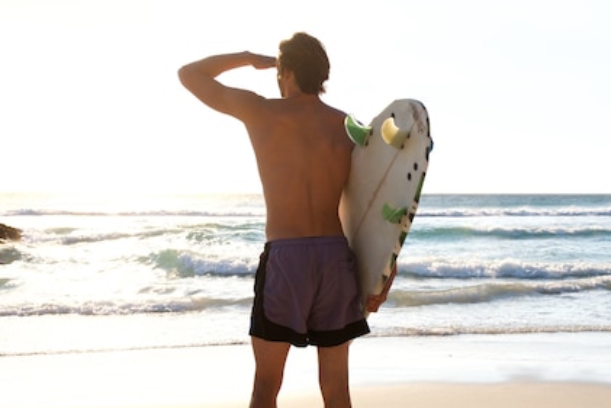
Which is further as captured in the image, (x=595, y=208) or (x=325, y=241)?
(x=595, y=208)

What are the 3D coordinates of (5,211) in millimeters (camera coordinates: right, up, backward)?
(-13540, -341, -40056)

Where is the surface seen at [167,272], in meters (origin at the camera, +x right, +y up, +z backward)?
(-2.49, -1.24, -15.83)

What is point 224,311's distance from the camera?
10.6m

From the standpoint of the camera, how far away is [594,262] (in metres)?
18.3

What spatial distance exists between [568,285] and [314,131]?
428 inches

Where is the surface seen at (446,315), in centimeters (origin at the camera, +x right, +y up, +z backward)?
(167, -133, -1017)

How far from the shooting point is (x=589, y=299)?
12.0 meters

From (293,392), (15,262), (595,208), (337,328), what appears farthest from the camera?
(595,208)

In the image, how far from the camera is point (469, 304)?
11377mm

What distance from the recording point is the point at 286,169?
3.25 meters

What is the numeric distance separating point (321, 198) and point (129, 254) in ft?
52.7

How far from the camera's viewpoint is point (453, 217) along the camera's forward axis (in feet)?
117

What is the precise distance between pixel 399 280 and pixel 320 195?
11636 mm

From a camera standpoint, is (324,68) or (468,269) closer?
(324,68)

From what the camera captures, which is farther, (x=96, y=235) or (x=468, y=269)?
(x=96, y=235)

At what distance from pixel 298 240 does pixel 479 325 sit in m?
6.45

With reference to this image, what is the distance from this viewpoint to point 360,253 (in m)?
3.37

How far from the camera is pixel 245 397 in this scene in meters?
5.80

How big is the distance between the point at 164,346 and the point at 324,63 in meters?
5.40

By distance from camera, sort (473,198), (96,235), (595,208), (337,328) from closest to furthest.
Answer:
(337,328) → (96,235) → (595,208) → (473,198)

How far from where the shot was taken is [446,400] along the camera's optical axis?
554 centimetres

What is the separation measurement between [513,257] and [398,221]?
1675 cm
